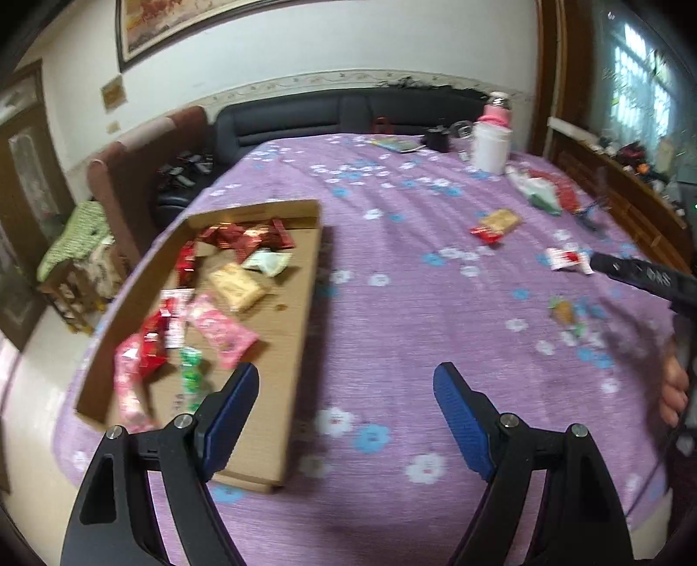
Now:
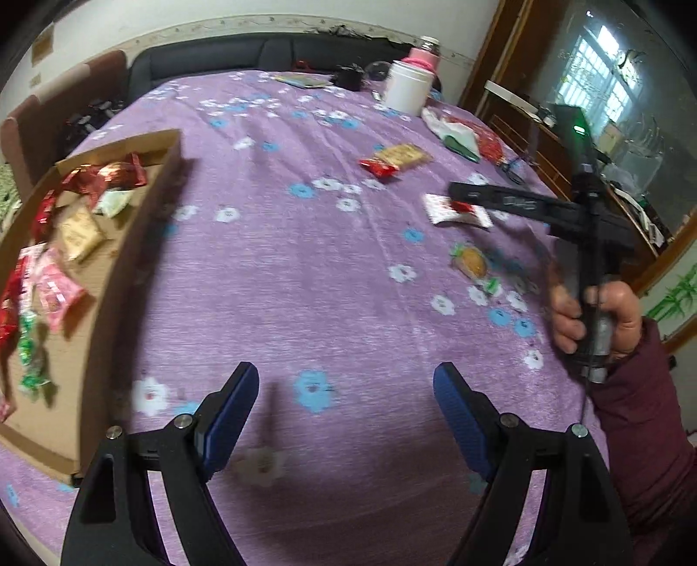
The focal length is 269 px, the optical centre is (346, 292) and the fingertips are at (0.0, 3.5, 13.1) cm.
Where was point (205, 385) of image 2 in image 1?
[385, 411]
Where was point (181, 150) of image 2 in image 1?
[321, 218]
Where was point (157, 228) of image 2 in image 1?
[317, 288]
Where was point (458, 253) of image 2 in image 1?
[554, 305]
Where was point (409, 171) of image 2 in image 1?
[509, 235]
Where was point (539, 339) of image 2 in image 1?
[615, 369]
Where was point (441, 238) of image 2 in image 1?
[541, 294]
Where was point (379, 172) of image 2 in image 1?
[488, 239]
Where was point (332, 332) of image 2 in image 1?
[474, 371]
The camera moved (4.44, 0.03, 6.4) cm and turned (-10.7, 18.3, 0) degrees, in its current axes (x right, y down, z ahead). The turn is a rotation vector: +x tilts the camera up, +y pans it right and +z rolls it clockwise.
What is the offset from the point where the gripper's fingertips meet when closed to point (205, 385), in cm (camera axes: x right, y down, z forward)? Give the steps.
In image 1: (385, 411)
Lens distortion: too large to triangulate
Depth ≈ 12.4 cm
Right of the camera ≈ -7.6 cm
Down from the camera ≈ 5.0 cm
From the fingertips = (right, down, depth) - fingertips = (-7.6, 5.0, 12.4) - (0.0, 3.5, 13.1) = (-7.6, 1.5, -0.7) cm
Between the fingers? no
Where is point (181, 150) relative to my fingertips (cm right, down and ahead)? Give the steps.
In image 1: (321, 218)
Lens distortion: too large to triangulate
Depth ≈ 21.0 cm
Right of the camera ≈ -17.2 cm
Down from the camera ≈ -14.8 cm
From the fingertips = (right, down, depth) - fingertips = (-17.2, -14.8, 21.0) - (0.0, 3.5, 13.1) = (-17.2, -18.3, 7.9) cm
Between the fingers? no
